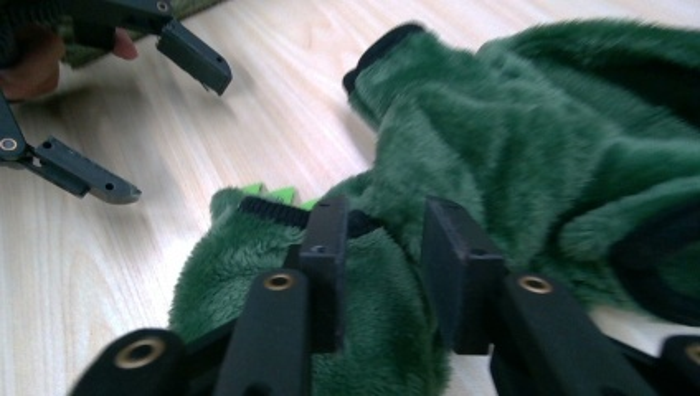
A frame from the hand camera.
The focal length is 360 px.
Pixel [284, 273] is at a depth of 6.9cm.
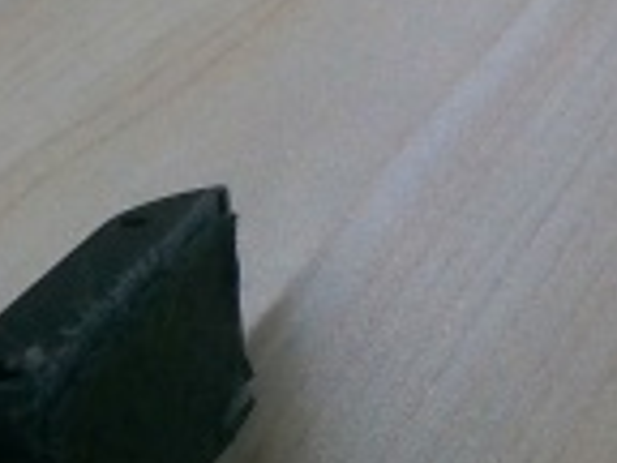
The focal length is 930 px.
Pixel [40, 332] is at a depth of 7.0cm.
